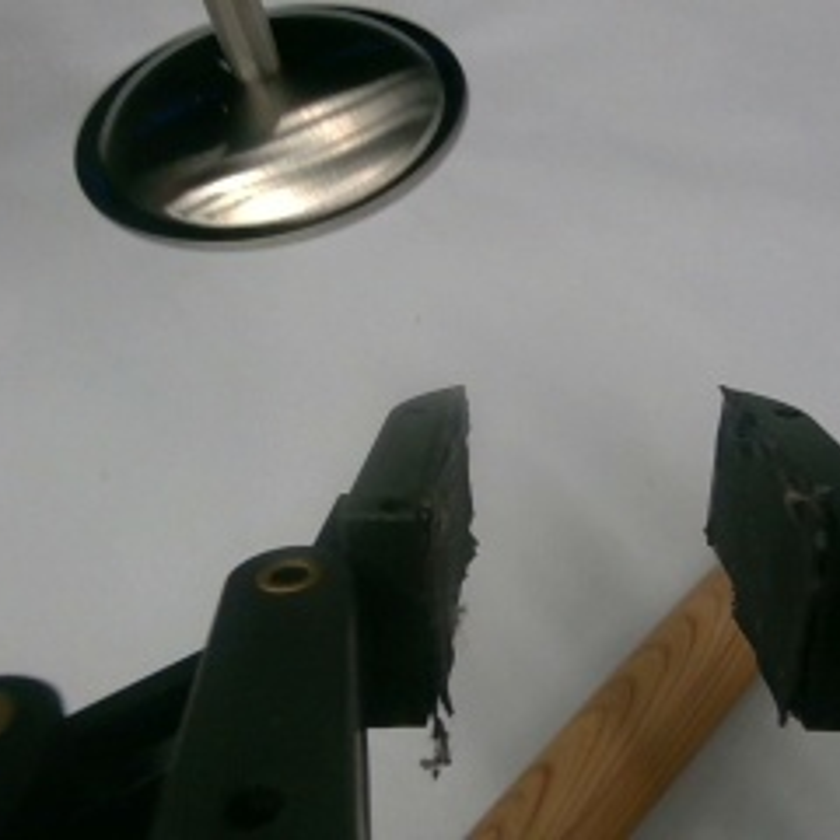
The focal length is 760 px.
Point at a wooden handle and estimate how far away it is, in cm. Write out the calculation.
Location: (617, 736)
Opposite edges: (589, 698), (674, 775)
Size in the image = √((674 − 589)² + (775 − 698)²) = 115 px
Real size ≈ 2.0 cm
Distance = focal length × real size / size in the image = 760 × 2.0 / 115 = 13.2 cm
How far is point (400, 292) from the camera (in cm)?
23.4
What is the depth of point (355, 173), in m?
0.259
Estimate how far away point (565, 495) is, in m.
0.193
